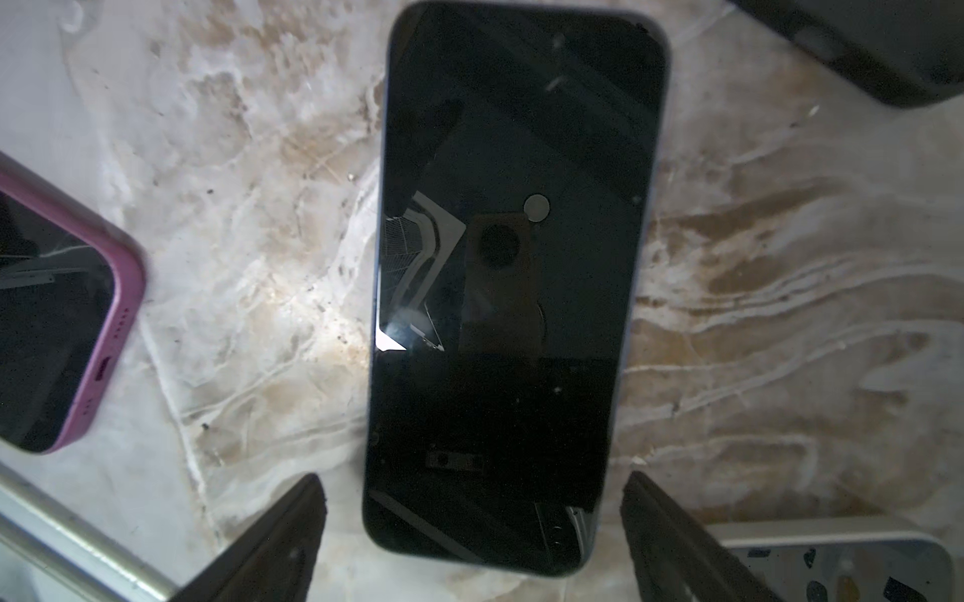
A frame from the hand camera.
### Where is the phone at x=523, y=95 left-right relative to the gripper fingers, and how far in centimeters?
1.4 cm to the right

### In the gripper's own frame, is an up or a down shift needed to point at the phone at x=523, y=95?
up

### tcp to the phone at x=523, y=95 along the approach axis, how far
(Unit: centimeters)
3.9 cm

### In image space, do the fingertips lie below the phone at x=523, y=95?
yes

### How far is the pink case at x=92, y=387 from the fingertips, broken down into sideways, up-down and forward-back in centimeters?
12.1 cm to the left; 1.5 cm up; 2.4 cm forward

